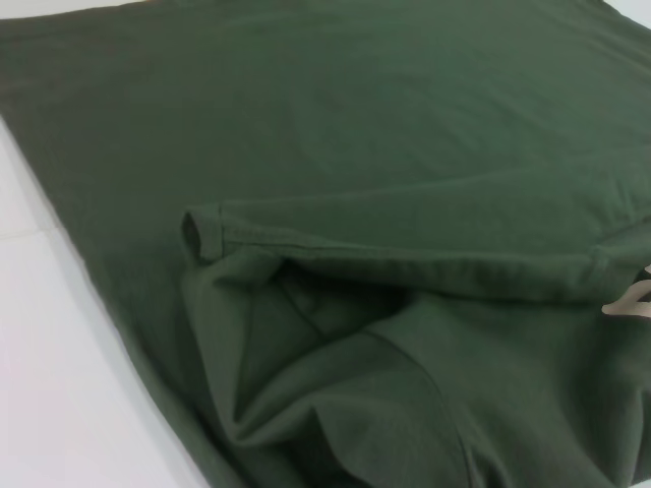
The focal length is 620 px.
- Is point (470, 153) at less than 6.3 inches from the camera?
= no
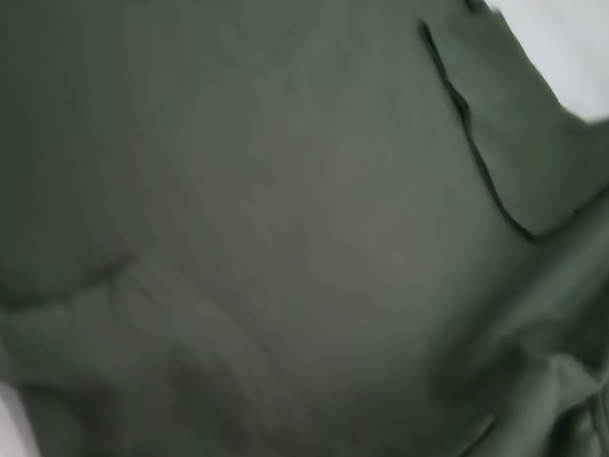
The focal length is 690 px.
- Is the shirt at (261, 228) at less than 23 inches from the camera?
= yes
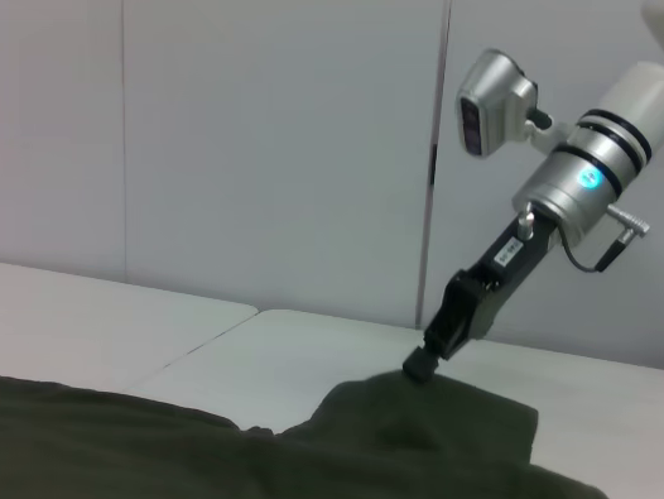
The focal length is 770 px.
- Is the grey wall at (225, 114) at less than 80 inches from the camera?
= yes
